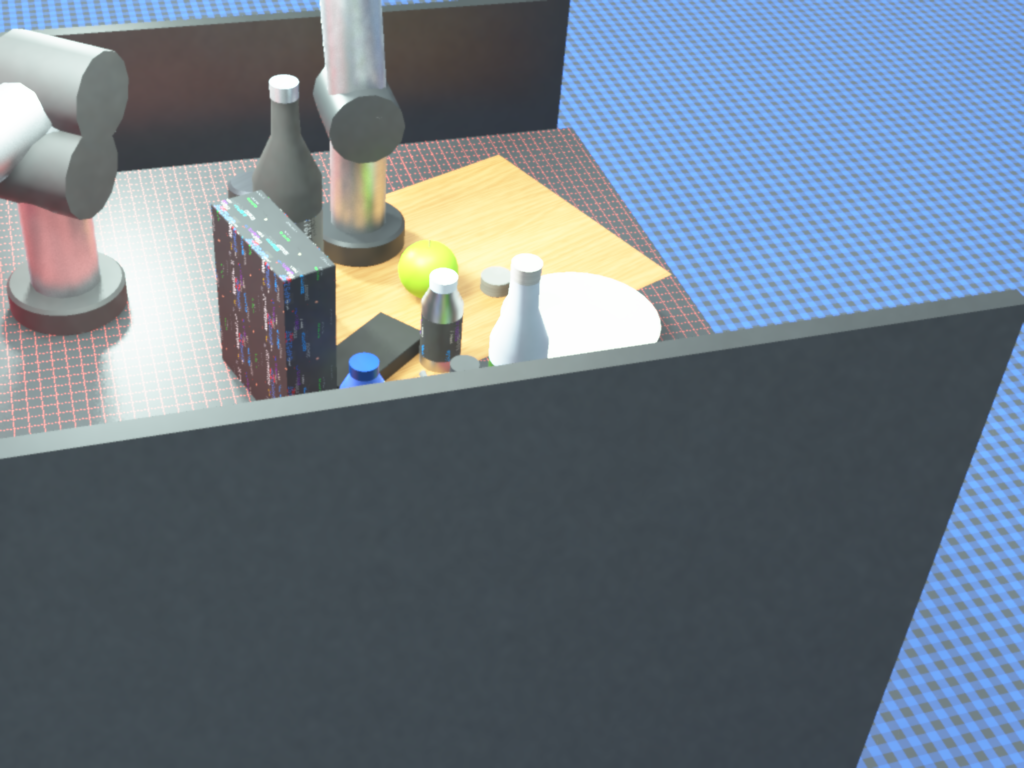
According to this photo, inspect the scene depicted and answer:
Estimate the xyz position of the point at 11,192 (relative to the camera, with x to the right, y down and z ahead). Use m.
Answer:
(-0.535, -0.205, 1.509)

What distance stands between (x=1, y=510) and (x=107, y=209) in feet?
3.06

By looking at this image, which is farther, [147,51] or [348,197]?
[147,51]

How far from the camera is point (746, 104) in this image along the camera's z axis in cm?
346.2

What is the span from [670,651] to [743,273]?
5.579 ft

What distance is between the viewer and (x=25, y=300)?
1590 mm

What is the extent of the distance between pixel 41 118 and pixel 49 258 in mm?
167

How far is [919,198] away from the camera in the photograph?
3.17 meters

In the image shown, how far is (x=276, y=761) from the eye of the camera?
121.0cm

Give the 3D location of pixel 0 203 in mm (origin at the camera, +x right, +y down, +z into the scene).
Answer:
(-652, -230, 1800)

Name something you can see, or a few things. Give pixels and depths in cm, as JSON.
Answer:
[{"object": "cylinder", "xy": [495, 281], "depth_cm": 170.9}, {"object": "box", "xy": [273, 300], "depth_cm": 139.9}]

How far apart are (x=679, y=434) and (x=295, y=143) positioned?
615 mm

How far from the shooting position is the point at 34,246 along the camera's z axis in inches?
61.40

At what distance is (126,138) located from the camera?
194.3 centimetres

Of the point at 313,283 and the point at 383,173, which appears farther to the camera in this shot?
the point at 383,173

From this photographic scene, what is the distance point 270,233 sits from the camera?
142.4cm

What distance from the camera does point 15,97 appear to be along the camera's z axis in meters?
1.46

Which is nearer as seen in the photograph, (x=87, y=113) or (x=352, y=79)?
(x=87, y=113)
